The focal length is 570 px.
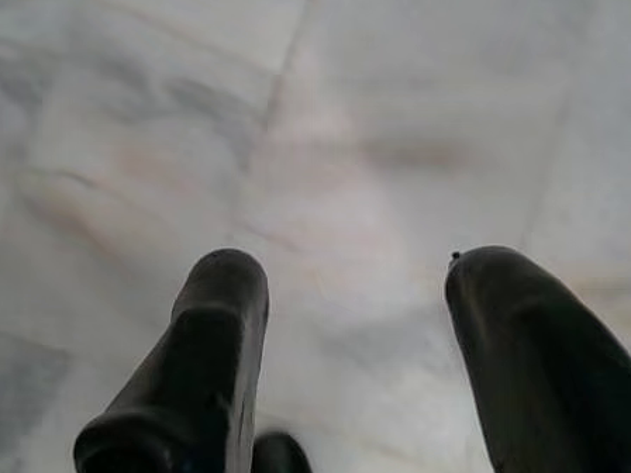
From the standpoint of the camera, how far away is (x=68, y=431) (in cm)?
63.1

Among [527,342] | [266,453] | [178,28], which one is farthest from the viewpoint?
[178,28]

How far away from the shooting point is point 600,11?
711 millimetres

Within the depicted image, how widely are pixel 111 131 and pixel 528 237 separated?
1.676 ft

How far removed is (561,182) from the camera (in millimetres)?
675

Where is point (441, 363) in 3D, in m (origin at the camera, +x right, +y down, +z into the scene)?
(0.136, 0.139, 0.635)

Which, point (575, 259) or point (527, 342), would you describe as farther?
point (575, 259)

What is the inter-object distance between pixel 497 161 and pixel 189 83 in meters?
0.38

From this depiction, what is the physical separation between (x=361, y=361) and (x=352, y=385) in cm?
2.8

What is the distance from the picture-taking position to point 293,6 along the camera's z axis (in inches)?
27.59

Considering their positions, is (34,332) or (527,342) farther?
(34,332)

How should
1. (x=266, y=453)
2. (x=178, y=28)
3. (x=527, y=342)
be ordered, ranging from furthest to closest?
(x=178, y=28)
(x=266, y=453)
(x=527, y=342)

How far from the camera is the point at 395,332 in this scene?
640 millimetres

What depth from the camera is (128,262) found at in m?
0.66

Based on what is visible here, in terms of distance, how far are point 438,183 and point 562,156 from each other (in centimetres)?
14.6

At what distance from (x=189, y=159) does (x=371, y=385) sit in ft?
1.10

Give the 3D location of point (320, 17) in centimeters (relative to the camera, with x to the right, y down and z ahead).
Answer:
(0.5, -27.2, 69.9)

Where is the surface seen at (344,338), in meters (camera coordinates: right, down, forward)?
(0.031, 0.113, 0.639)

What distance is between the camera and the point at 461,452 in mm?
622

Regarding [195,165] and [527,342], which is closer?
[527,342]

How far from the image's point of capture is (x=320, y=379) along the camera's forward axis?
0.63m

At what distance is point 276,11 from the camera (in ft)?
2.30

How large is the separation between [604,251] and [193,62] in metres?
0.53
